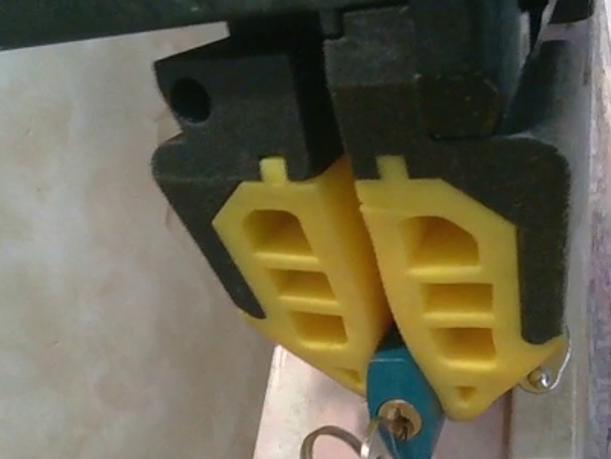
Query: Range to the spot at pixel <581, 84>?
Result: Roughly 0.088 m from the viewpoint.
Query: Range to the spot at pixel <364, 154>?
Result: Roughly 0.071 m from the viewpoint.
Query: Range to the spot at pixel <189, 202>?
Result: Roughly 0.088 m from the viewpoint.
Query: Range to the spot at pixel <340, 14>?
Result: Roughly 0.062 m from the viewpoint.
